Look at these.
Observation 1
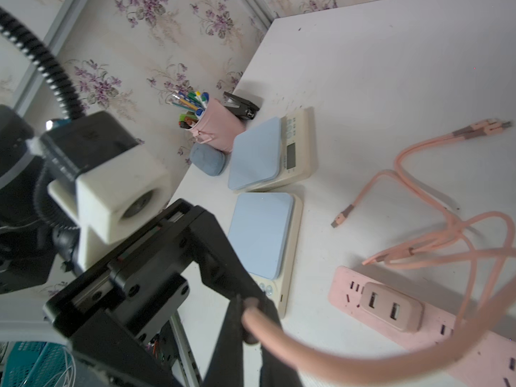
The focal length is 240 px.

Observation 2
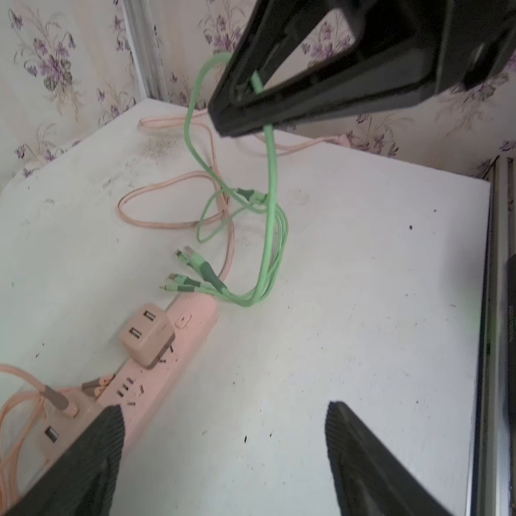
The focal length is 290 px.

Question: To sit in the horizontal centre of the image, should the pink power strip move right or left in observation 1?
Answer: Left

